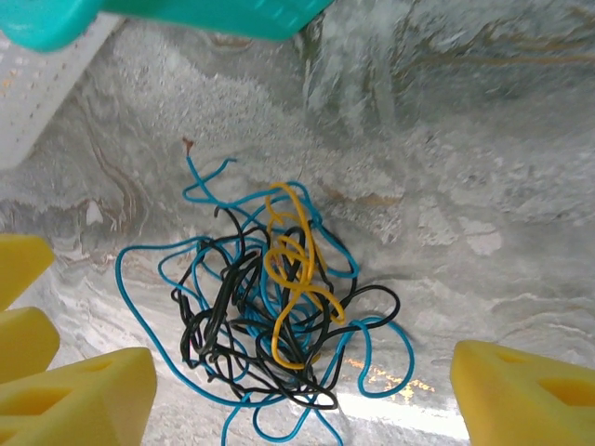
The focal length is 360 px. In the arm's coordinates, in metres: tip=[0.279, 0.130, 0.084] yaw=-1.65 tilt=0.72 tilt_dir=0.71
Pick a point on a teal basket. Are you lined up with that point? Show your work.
Teal basket: pixel (40, 25)
Going straight down, the gripper lands at: (389, 312)
Offset right in the picture: about -0.048 m
Offset up in the picture: about 0.085 m
Picture right, in the arm's axes = (cos(yaw), sin(yaw)) = (cos(-1.65), sin(-1.65)) = (-0.079, -0.997)
Picture up, in the arm's axes = (-sin(yaw), cos(yaw)) = (0.997, -0.079)
Move = offset right * picture right + offset up * picture up = -0.048 * (-0.079, -0.997) + 0.085 * (0.997, -0.079) = (0.089, 0.041) m
New position = tip + move = (0.279, 0.130) + (0.089, 0.041) = (0.368, 0.171) m
Length of the move = sqrt(0.089^2 + 0.041^2) = 0.098 m
Lined up (within 0.02 m)? 0.098 >= 0.02, so no
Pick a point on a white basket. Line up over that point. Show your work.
White basket: pixel (35, 81)
Going straight down, the gripper lands at: (389, 312)
Offset right in the picture: about -0.221 m
Offset up in the picture: about 0.140 m
Picture right, in the arm's axes = (cos(yaw), sin(yaw)) = (cos(-1.65), sin(-1.65)) = (-0.079, -0.997)
Picture up, in the arm's axes = (-sin(yaw), cos(yaw)) = (0.997, -0.079)
Move = offset right * picture right + offset up * picture up = -0.221 * (-0.079, -0.997) + 0.140 * (0.997, -0.079) = (0.157, 0.209) m
New position = tip + move = (0.279, 0.130) + (0.157, 0.209) = (0.436, 0.339) m
Length of the move = sqrt(0.157^2 + 0.209^2) = 0.261 m
Lined up before moving (within 0.02 m)? 0.261 >= 0.02, so no
